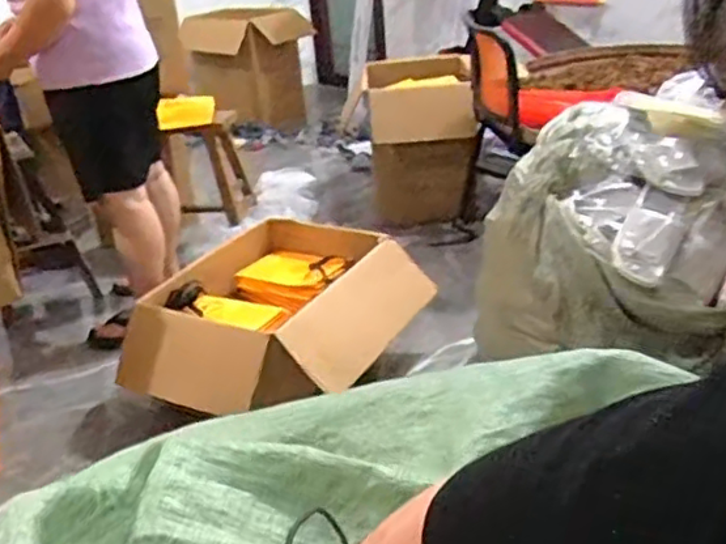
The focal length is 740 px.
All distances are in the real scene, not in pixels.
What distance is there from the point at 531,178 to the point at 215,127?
1.210 meters

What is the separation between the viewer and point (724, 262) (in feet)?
4.676

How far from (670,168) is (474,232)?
1.197m

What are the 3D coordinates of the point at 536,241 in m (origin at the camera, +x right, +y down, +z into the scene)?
(0.363, -0.064, 1.537)

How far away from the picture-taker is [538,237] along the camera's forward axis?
5.033ft

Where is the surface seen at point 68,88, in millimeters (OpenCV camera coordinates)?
(-752, -470, 1940)

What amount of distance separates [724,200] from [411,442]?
108.9 centimetres

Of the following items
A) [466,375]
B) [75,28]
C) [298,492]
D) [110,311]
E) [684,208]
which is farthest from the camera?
[110,311]

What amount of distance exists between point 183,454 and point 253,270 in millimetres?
1400

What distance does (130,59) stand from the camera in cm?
195.3

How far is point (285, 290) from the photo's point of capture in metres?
2.040

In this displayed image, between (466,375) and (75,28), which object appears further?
(75,28)

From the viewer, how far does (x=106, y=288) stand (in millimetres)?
2499

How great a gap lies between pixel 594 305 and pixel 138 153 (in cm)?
135.2

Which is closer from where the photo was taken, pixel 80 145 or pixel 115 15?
pixel 115 15

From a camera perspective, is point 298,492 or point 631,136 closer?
point 298,492

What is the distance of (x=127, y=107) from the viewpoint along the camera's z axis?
203.9cm

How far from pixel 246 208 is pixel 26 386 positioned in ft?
3.139

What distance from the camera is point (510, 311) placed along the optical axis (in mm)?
1573

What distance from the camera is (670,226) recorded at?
4.686 feet

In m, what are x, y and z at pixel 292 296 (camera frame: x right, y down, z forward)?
(-0.190, 0.065, 2.019)

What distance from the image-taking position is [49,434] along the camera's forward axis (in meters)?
2.005

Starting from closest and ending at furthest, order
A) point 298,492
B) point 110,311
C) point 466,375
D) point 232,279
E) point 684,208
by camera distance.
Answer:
point 298,492, point 466,375, point 684,208, point 232,279, point 110,311
